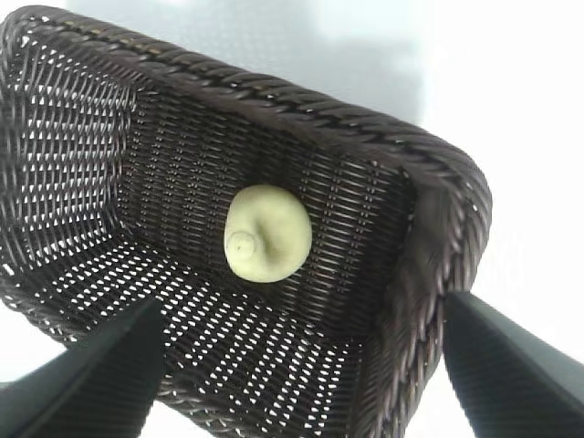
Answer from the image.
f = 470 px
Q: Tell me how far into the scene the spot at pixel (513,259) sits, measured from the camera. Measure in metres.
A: 0.274 metres.
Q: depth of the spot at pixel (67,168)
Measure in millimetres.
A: 329 millimetres.
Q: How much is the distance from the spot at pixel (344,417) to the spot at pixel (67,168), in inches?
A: 9.6 inches.
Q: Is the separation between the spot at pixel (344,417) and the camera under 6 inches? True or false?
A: False.
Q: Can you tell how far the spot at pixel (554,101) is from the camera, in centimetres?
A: 25.8 centimetres.
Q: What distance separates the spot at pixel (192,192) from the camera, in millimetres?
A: 336 millimetres.
